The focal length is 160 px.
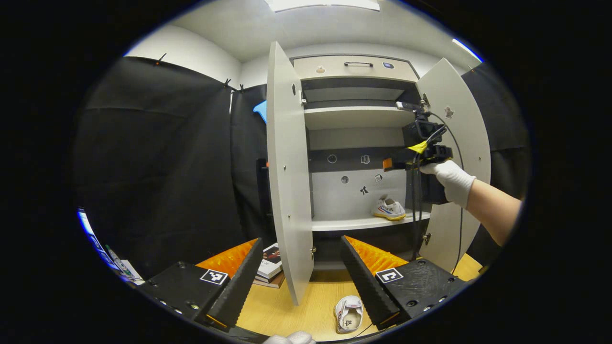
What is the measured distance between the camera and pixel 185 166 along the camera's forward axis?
63.4cm

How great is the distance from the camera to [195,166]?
69.7 cm

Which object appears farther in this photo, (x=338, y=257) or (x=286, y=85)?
(x=338, y=257)

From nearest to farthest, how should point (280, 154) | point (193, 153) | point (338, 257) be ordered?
point (280, 154) < point (338, 257) < point (193, 153)

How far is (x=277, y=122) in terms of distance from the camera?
224mm

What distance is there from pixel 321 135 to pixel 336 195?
32.6 centimetres

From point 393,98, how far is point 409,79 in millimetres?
207

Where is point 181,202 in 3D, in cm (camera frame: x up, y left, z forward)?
(-17.1, 64.2, 59.4)

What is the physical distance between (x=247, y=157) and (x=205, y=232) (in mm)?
632

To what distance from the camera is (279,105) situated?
23.5 cm

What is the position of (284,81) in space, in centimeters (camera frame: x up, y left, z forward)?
(21.7, 4.3, 26.0)

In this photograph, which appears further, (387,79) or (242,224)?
(242,224)

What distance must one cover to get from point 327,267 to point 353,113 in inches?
24.76

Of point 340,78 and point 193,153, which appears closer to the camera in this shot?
point 340,78

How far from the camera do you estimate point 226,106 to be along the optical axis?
896 millimetres

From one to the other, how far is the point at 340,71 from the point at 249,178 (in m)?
0.90

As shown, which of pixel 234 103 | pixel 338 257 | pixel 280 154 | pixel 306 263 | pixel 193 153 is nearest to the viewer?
pixel 280 154

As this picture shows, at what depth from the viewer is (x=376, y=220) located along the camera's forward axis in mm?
446

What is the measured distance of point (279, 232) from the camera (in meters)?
0.21

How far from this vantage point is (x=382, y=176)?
26.17 inches

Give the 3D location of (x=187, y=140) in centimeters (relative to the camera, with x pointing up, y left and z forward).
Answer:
(20.9, 64.2, 63.3)

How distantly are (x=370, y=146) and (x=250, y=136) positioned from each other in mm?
783

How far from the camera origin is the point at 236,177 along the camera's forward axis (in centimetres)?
100.9
